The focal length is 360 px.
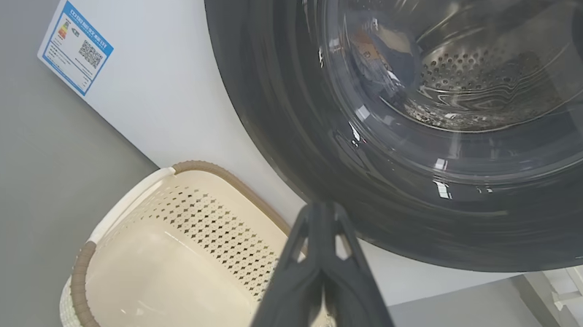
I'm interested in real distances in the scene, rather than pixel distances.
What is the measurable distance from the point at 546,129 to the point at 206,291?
0.462 m

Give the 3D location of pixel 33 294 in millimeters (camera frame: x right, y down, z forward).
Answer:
(-256, 131, 385)

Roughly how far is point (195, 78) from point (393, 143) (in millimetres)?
224

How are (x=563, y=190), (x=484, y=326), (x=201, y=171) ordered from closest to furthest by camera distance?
(x=563, y=190), (x=201, y=171), (x=484, y=326)

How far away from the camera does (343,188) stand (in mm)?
366

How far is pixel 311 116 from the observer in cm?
34.3

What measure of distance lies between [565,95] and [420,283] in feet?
0.992

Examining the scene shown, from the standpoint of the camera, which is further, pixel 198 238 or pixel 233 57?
pixel 198 238

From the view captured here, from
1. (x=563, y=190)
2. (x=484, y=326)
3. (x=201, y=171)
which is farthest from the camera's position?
(x=484, y=326)

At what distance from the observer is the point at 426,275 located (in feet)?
1.528

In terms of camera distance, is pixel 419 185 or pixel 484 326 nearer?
pixel 419 185

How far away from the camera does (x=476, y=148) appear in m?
0.343

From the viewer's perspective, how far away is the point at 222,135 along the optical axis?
1.432ft

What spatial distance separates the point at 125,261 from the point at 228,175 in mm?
170

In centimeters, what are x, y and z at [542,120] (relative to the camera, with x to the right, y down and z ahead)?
(23.1, -3.9, 30.6)

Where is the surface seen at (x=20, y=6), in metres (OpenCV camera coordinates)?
(-0.361, -0.210, 0.497)

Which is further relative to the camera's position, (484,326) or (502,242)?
(484,326)

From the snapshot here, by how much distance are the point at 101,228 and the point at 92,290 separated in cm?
15.8

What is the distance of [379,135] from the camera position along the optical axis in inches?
14.62

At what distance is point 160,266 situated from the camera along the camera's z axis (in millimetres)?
495

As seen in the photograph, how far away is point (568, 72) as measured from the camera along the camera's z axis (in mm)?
276

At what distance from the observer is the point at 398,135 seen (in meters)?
0.368

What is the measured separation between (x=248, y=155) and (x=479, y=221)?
26.5cm
